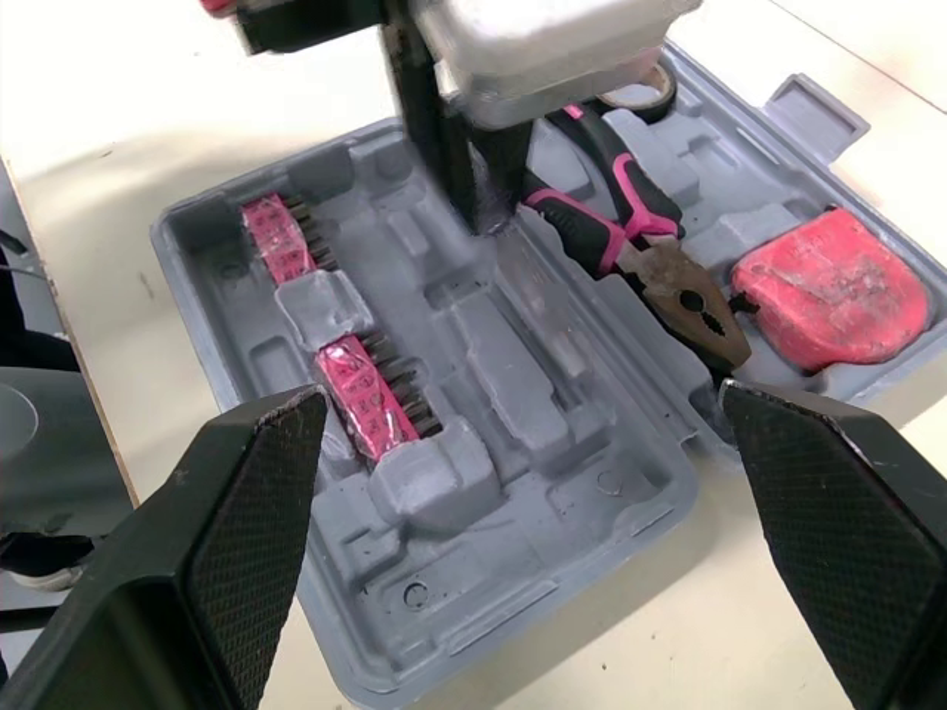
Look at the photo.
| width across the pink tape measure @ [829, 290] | 5.9 centimetres. |
